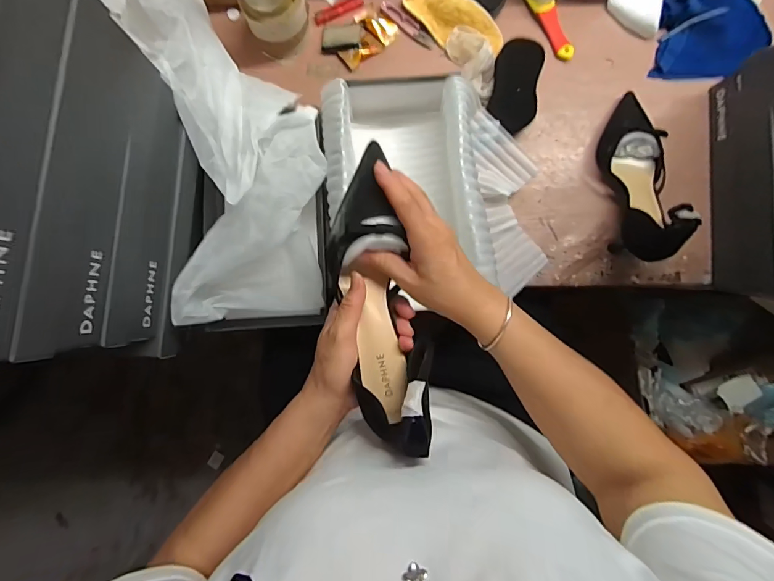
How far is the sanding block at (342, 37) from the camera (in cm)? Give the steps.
Edge pixels: (321, 41), (362, 36)
Real span parallel to the image plane ~ 6.3 cm
Apparent span = sqrt((362 - 321)**2 + (41 - 36)**2) = 41 px
Focal length ~ 410 px
Distance from the camera = focal length * real span / apparent span = 410 * 6.3 / 41 = 63.0 cm
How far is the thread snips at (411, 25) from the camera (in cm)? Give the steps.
Edge pixels: (381, 3), (433, 48)
Real span parallel to the image plane ~ 10.5 cm
Apparent span = sqrt((433 - 381)**2 + (48 - 3)**2) = 69 px
Distance from the camera = focal length * real span / apparent span = 410 * 10.5 / 69 = 62.4 cm
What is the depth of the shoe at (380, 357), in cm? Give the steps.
Edge pixels: (362, 156), (427, 456)
Real span parallel to the image plane ~ 26.9 cm
Apparent span = sqrt((427 - 362)**2 + (456 - 156)**2) = 307 px
Distance from the camera = focal length * real span / apparent span = 410 * 26.9 / 307 = 35.9 cm
